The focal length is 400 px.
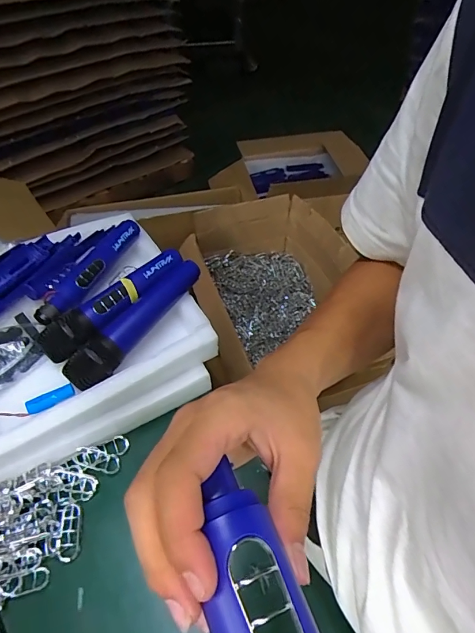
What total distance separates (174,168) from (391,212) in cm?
209.9

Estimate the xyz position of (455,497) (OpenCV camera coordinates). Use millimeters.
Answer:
(117, 97, 215)

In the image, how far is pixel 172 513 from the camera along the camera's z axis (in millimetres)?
150

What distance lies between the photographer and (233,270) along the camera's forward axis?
3.576 ft

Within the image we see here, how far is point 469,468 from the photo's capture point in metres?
0.21

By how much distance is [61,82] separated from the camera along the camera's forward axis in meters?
1.82

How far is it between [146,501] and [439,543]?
0.565 feet

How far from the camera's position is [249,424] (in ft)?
0.61

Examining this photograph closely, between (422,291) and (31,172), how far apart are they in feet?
7.32

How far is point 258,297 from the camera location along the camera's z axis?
108.4 centimetres

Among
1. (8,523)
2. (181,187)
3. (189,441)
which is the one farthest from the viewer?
(181,187)

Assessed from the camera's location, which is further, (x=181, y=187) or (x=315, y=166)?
(x=181, y=187)

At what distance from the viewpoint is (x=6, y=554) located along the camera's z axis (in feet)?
1.31

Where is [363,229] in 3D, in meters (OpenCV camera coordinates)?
(0.109, -0.075, 0.347)

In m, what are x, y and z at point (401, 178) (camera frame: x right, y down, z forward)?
(0.122, -0.103, 0.299)

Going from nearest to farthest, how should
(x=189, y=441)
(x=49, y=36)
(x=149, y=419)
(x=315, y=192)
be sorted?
(x=189, y=441) < (x=149, y=419) < (x=315, y=192) < (x=49, y=36)

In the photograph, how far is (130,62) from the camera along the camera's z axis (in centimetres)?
182.1

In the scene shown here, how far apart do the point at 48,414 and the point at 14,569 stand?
5.98 inches

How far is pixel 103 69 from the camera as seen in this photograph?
5.777 ft

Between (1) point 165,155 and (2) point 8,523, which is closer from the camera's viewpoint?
(2) point 8,523

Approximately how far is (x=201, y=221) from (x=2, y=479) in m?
0.73

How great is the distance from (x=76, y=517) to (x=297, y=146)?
1831 millimetres

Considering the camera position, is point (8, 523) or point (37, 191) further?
point (37, 191)
